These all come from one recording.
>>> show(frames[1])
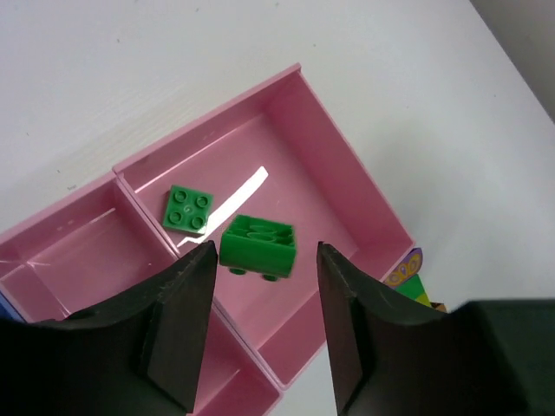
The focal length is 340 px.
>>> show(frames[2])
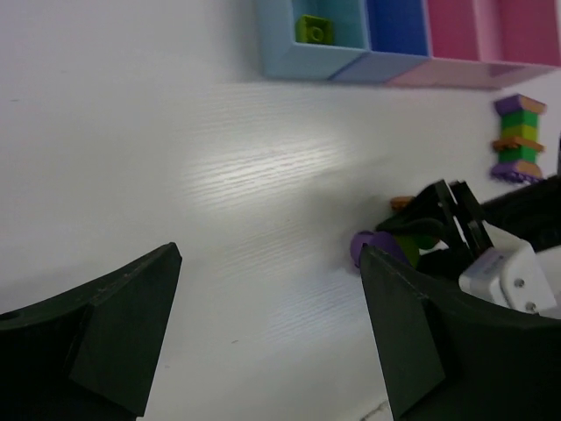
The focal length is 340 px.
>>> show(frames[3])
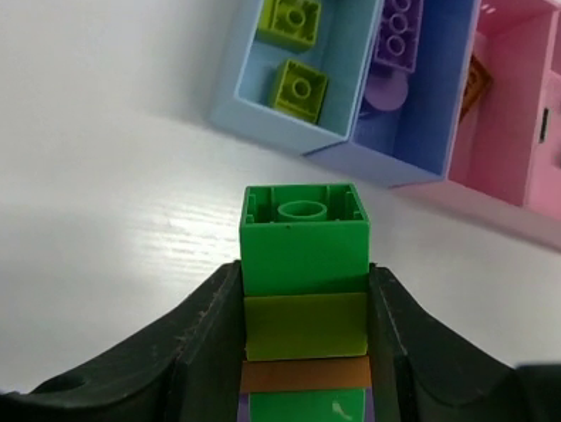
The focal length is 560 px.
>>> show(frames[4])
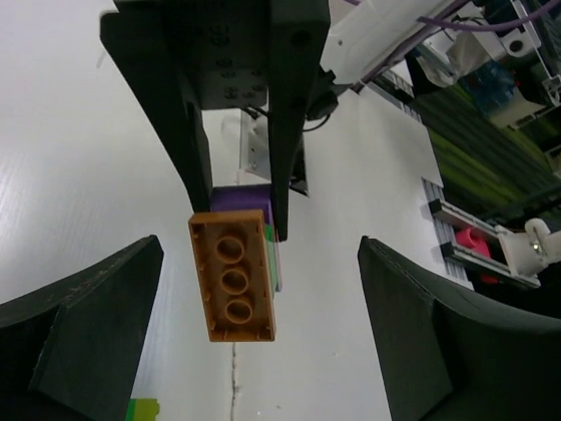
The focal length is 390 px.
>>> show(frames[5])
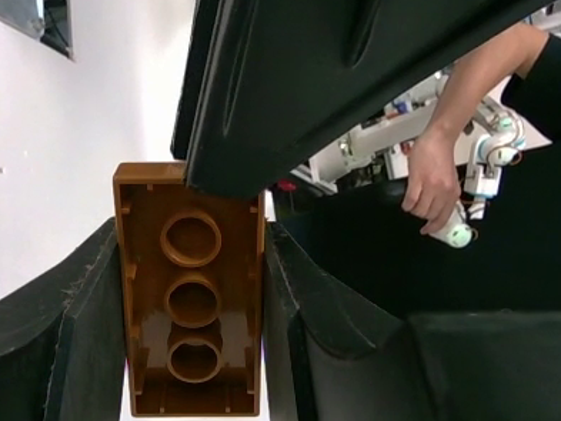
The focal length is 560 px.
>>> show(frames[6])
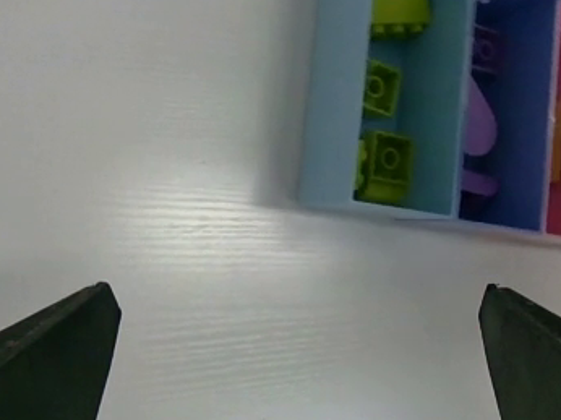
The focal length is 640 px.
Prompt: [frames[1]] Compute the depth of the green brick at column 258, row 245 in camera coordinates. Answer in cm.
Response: Roughly 14.2 cm

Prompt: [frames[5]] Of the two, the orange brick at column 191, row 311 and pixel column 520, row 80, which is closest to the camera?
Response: The orange brick at column 191, row 311

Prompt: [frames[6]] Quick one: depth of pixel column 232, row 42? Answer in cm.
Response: Roughly 39.7 cm

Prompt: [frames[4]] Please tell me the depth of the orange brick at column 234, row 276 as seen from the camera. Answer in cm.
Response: Roughly 18.2 cm

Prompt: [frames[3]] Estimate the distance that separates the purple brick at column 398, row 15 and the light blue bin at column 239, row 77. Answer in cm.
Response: Roughly 13.9 cm

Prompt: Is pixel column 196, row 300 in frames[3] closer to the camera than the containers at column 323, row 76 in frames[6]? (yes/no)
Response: Yes

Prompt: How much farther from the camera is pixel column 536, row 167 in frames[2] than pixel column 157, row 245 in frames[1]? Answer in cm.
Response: 24.8 cm

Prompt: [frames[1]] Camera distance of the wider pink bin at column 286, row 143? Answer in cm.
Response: Roughly 31.2 cm

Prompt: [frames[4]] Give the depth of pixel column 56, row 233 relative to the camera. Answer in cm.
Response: Roughly 36.6 cm

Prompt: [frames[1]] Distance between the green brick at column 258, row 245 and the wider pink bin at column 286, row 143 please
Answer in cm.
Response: Roughly 18.7 cm

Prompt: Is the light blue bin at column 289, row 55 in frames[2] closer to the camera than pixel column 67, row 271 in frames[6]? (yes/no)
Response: Yes

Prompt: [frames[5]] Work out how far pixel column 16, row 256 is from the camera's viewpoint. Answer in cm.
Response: Roughly 38.1 cm

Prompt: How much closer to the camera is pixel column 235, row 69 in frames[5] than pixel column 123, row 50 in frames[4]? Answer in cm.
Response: 4.3 cm

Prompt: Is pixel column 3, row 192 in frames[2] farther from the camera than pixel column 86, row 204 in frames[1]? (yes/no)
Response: Yes

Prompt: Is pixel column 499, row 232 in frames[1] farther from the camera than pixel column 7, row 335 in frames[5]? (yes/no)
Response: Yes

